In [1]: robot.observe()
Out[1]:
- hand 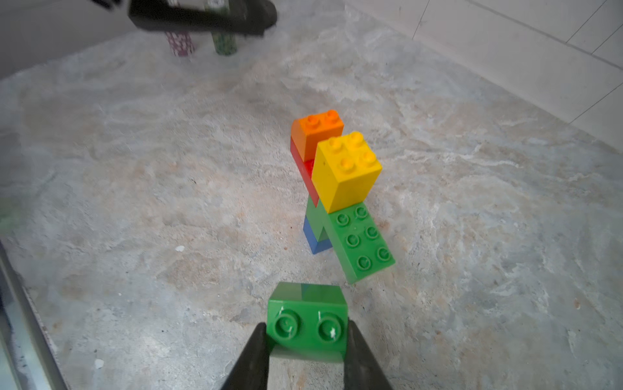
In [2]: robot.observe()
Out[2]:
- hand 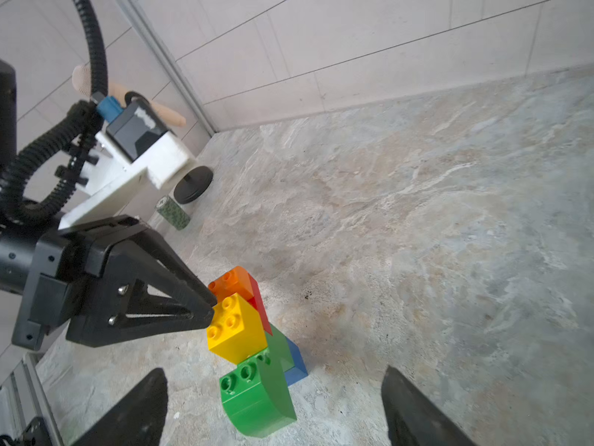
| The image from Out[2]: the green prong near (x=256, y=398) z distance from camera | 15.3 centimetres. |
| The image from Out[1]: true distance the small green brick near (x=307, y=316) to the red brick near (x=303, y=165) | 12.0 centimetres. |
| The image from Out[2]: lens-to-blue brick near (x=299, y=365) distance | 25.8 centimetres. |
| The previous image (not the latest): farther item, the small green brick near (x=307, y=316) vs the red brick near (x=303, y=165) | The red brick. |
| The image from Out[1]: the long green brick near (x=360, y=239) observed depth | 15.3 centimetres. |
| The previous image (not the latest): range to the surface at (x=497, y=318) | 23.6 centimetres. |
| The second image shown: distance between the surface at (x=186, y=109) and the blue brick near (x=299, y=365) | 79.9 centimetres. |
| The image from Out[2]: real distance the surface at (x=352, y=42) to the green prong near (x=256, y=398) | 54.9 centimetres. |
